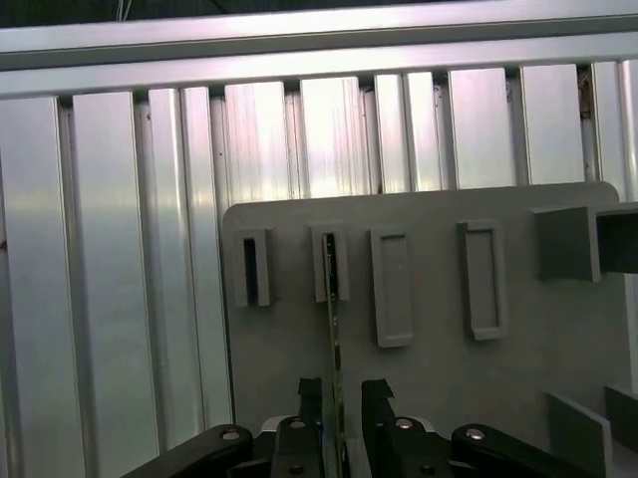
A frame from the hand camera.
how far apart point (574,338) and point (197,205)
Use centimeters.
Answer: 20.7 centimeters.
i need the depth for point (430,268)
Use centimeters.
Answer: 20.0 centimeters.
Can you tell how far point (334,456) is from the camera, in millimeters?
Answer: 186 millimeters.
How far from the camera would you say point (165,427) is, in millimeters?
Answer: 204 millimeters.
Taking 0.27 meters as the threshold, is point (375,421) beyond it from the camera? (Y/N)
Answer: N.
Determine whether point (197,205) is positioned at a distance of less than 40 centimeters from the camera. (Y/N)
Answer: Y.
